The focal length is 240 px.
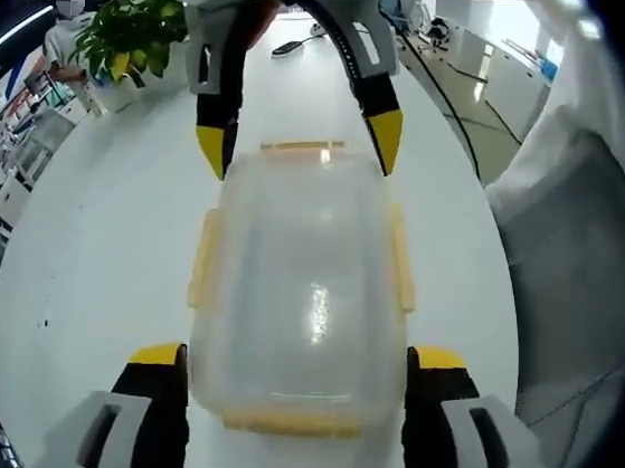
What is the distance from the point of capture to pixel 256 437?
0.410 ft

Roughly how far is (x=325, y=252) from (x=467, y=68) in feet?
14.44

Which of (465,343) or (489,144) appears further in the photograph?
(489,144)

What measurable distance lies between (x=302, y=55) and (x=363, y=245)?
546mm

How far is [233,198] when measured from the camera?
186mm

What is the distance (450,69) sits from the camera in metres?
2.34

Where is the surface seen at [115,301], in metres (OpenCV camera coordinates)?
(-0.209, 0.071, 0.180)

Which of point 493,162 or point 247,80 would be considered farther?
point 493,162

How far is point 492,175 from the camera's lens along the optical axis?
1307mm

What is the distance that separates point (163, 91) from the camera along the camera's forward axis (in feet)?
1.39

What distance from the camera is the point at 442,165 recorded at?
248mm

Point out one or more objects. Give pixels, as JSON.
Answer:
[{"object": "white table", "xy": [88, 240]}, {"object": "clear plastic container", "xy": [302, 287]}, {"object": "potted plant", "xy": [129, 47]}]

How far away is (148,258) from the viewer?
20.4 centimetres

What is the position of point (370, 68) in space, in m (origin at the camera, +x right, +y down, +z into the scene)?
(0.032, -0.088, 0.101)

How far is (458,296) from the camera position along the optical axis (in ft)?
0.57

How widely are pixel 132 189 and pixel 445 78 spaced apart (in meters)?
3.28

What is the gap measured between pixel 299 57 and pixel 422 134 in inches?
15.04

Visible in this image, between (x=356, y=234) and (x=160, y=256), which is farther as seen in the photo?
(x=160, y=256)
